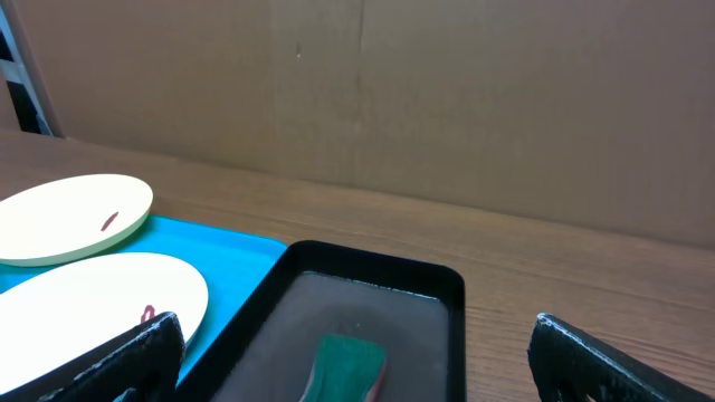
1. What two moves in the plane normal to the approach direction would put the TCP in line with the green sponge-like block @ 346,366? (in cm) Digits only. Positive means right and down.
[-0.6, +15.5]
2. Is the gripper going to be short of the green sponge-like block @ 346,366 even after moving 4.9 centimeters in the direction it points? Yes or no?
yes
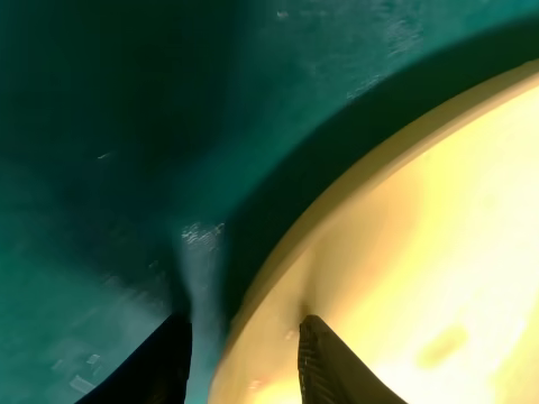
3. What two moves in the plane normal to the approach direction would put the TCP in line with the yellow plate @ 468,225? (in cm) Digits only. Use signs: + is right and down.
[+6.3, -2.2]
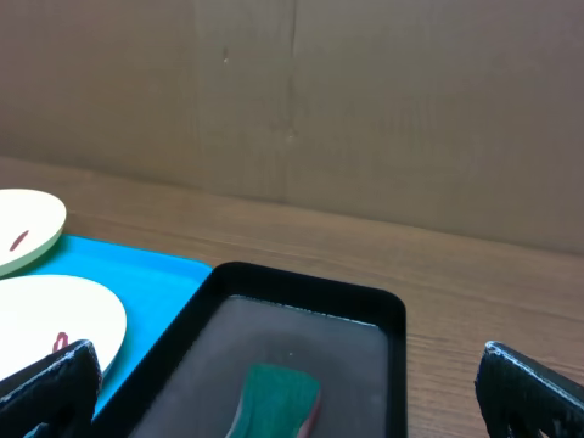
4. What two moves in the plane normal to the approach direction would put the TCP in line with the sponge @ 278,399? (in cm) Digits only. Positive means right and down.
[-0.6, +15.5]
